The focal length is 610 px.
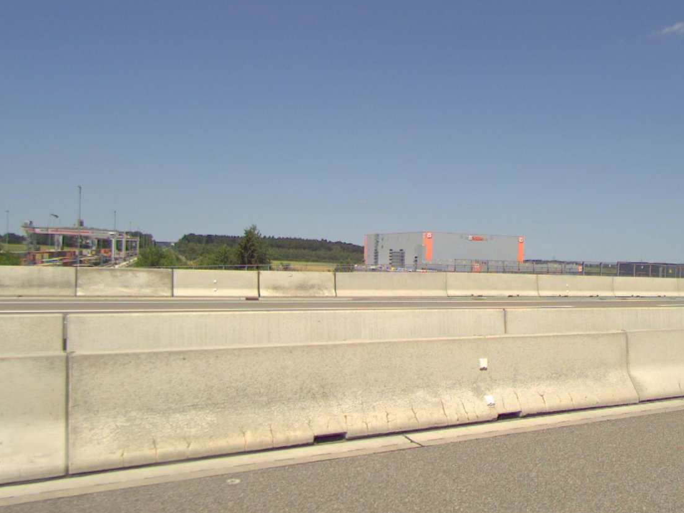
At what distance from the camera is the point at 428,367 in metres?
5.91

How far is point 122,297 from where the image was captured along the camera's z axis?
22.8 metres

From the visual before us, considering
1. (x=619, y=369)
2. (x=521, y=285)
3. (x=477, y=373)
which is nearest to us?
(x=477, y=373)

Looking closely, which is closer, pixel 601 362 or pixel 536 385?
pixel 536 385

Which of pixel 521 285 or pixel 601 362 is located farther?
pixel 521 285

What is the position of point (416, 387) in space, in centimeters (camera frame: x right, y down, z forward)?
(73, 121, 583)

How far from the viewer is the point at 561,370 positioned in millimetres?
6678

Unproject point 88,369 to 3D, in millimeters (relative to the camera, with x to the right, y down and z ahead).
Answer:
(-1839, 799, 4625)

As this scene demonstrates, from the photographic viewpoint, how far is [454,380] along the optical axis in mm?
5997

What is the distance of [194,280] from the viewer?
25873mm

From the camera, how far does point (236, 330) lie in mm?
7497

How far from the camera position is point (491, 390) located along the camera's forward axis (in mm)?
6126

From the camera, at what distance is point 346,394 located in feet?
18.0

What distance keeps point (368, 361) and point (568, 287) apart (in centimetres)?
3104

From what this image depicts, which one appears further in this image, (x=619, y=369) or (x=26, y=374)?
(x=619, y=369)

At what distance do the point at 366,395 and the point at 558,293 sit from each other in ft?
99.2

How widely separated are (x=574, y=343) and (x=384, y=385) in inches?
98.4

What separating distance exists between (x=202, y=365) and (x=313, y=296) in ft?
68.7

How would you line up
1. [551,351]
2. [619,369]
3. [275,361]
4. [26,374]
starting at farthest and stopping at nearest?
[619,369] → [551,351] → [275,361] → [26,374]

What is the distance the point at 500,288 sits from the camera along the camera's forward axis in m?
31.9

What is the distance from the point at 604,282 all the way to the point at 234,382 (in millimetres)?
34417

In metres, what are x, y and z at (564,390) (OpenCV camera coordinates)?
(2.47, 1.42, 6.55)

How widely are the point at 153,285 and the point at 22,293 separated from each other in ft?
14.9
